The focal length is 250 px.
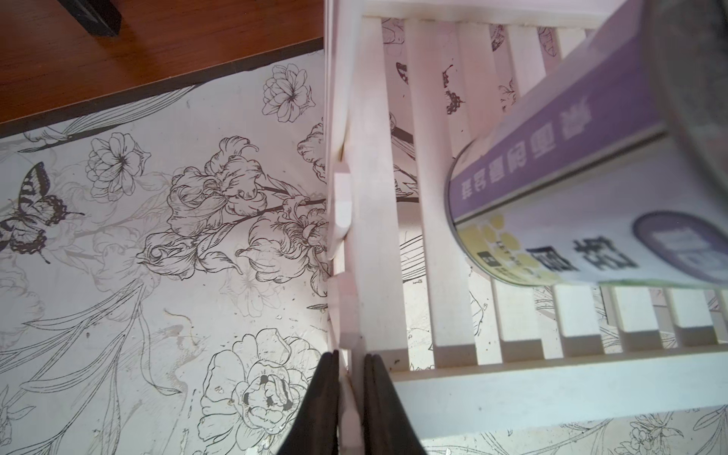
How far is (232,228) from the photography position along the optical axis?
24.0 centimetres

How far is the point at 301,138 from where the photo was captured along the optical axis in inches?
10.34

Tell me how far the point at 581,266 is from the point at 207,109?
1.004 ft

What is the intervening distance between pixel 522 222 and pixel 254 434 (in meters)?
0.250

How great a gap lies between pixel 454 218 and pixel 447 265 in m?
0.021

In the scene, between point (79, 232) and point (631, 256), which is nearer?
point (631, 256)

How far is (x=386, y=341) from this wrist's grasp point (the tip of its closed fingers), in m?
0.018

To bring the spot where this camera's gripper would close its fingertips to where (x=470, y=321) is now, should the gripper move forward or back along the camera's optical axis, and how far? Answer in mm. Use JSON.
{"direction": "forward", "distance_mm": 18}

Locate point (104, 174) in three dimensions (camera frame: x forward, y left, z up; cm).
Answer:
(23.6, 23.0, 4.2)

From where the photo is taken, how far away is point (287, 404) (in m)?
0.218

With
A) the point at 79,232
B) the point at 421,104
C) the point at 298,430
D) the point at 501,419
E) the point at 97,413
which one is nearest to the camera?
the point at 298,430

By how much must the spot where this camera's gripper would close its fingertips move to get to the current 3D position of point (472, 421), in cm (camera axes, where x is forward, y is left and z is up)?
(0.1, -4.5, -2.0)

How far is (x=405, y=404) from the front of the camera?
0.315ft

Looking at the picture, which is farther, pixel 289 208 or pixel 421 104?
pixel 289 208

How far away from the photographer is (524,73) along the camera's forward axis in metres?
0.136

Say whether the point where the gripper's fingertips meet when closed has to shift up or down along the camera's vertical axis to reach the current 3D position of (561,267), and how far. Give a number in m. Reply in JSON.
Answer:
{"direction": "up", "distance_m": 0.037}

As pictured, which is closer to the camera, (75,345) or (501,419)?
(501,419)

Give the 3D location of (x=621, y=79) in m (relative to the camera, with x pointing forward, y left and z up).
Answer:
(0.051, -0.054, 0.027)

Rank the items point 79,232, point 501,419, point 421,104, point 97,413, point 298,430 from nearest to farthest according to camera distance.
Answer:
point 298,430, point 501,419, point 421,104, point 97,413, point 79,232

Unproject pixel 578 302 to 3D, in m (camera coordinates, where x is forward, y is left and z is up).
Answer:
(0.116, -0.103, -0.034)

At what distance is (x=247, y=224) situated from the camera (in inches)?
9.51

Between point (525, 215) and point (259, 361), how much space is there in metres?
0.227

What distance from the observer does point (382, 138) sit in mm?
116

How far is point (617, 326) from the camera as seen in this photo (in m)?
0.117

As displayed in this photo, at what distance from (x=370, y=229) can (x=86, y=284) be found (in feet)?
0.865

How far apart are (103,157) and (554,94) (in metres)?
0.335

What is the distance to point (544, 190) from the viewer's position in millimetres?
71
